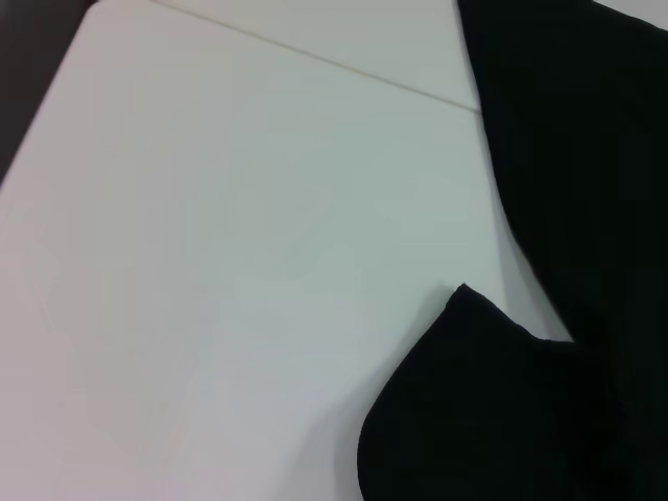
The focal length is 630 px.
- point (x=108, y=233) vs point (x=601, y=149) nearer: Point (x=108, y=233)
- Euclidean point (x=377, y=286)–point (x=288, y=117): 12 centimeters
- point (x=314, y=375) depth estimate: 26 centimeters
- z offset point (x=613, y=292) from point (x=362, y=409): 9 centimeters
- camera depth of point (x=377, y=286): 30 centimeters
- range to point (x=288, y=117): 36 centimeters
- point (x=362, y=409) / point (x=108, y=233) distance: 13 centimeters
- measured distance point (x=601, y=149) to point (x=314, y=375): 30 centimeters
